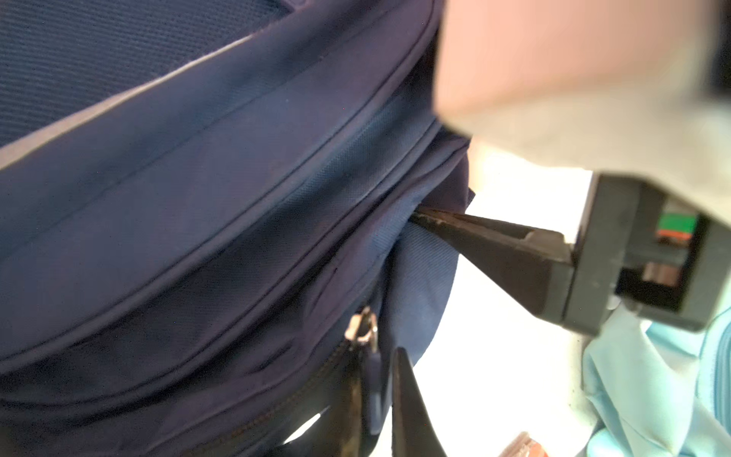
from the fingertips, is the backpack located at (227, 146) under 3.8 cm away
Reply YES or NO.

NO.

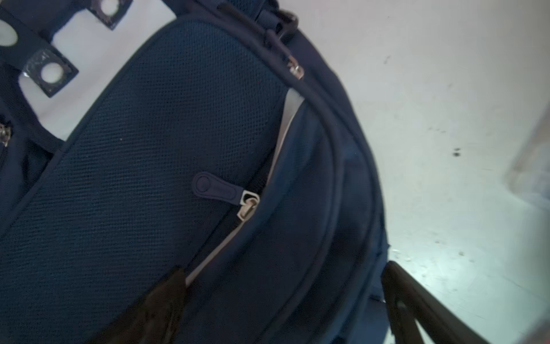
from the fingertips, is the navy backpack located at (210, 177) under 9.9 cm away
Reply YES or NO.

YES.

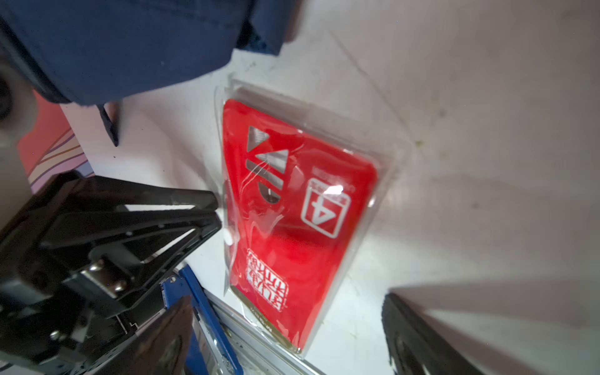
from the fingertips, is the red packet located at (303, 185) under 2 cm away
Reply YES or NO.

NO.

